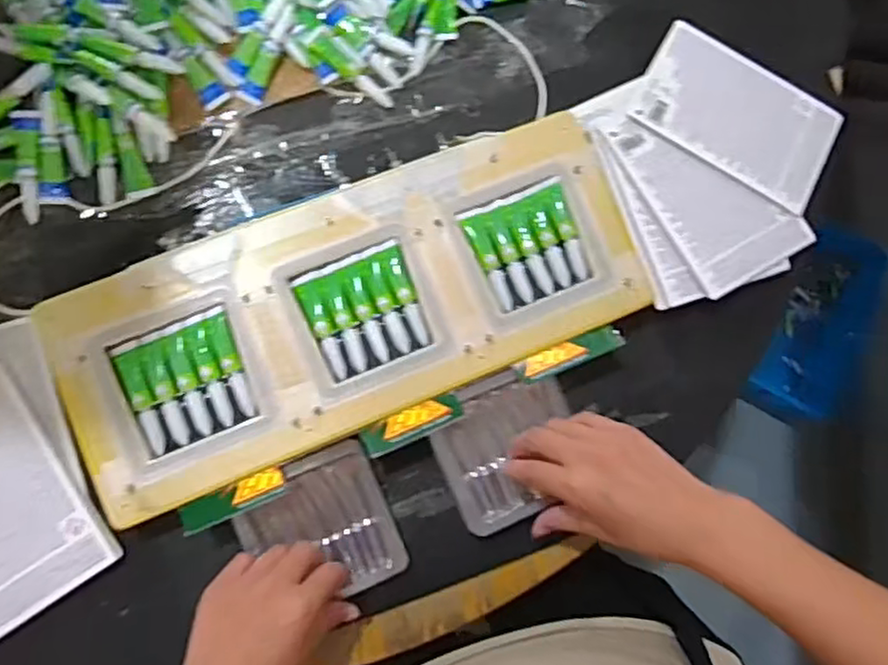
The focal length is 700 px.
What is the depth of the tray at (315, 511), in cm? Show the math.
Opposite edges: (242, 548), (381, 489)
Physical size ≈ 11.0 cm
Apparent size = √((381 - 242)² + (548 - 489)²) = 151 px
Depth = focal length · physical size / apparent size = 700 · 11.0 / 151 = 51.0 cm
